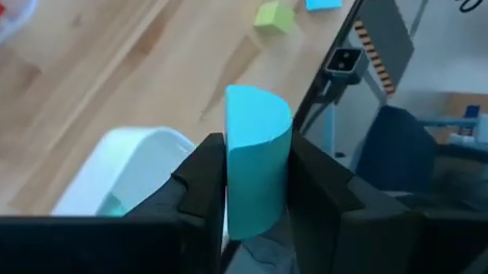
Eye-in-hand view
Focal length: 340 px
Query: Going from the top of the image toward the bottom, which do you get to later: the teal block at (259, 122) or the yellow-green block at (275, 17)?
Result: the teal block
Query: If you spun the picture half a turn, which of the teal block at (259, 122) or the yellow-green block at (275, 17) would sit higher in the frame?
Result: the teal block
